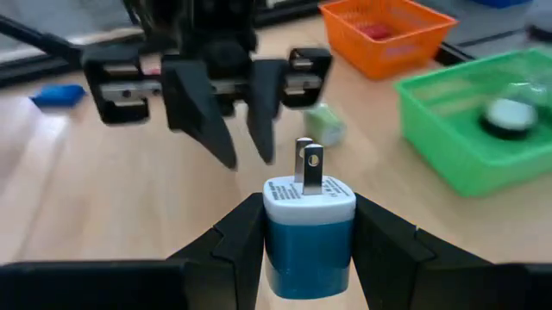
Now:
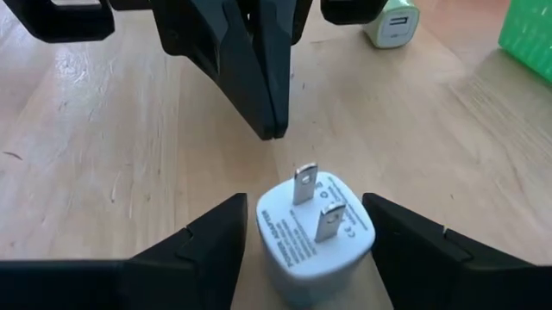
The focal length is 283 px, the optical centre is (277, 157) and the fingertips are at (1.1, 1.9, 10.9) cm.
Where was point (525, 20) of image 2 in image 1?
[418, 115]
